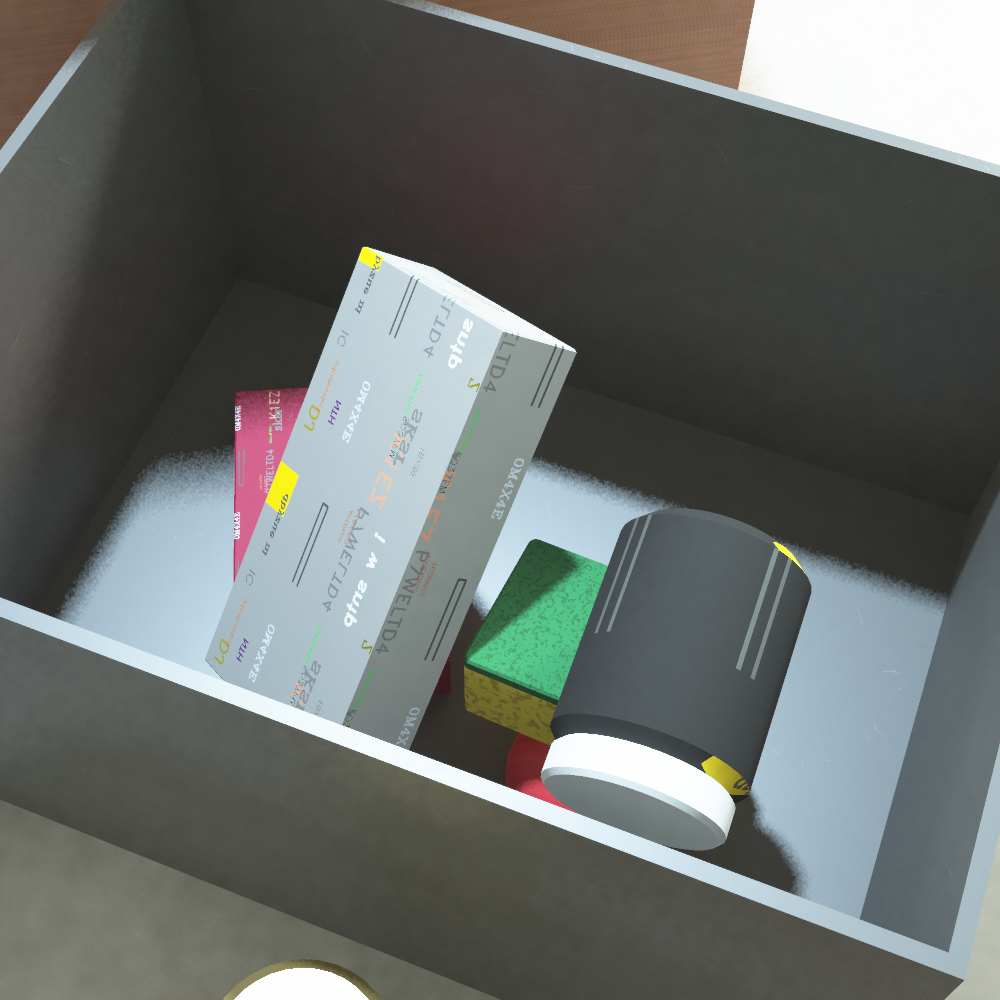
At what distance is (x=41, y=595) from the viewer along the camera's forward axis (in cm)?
73.9

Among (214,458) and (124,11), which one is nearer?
(124,11)

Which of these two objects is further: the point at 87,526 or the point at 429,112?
the point at 87,526

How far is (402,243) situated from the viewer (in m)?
0.764

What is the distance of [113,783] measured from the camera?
0.606 m

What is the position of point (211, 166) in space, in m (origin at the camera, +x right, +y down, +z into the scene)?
(-0.137, -0.158, 0.763)

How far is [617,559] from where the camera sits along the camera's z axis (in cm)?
57.5

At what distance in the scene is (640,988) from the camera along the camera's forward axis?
567mm

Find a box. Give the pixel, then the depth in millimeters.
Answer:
(388, 499), 589 millimeters

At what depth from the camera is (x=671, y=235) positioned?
68.9cm

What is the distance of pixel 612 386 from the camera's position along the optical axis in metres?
0.796

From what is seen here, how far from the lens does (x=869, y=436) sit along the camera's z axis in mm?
752

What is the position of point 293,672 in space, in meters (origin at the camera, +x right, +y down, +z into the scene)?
(-0.079, 0.066, 0.617)

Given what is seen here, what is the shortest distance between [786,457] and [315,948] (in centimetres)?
32.3

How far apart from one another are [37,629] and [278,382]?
12.97 inches

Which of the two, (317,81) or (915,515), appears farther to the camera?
(915,515)

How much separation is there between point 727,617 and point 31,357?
0.306 m

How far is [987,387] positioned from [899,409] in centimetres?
4.6
